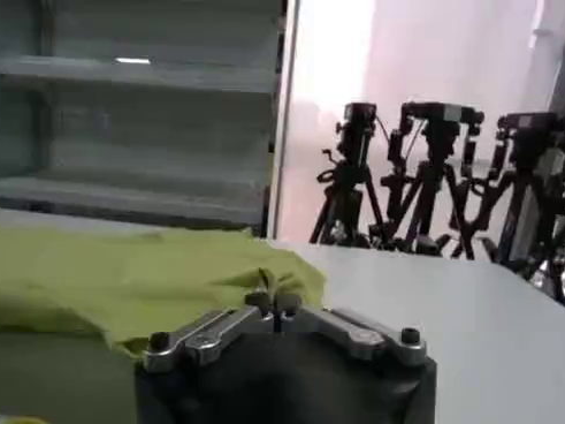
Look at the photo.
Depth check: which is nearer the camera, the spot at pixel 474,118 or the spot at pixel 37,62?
the spot at pixel 37,62
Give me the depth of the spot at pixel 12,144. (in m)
1.28 m
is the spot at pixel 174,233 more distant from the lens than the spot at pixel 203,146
no
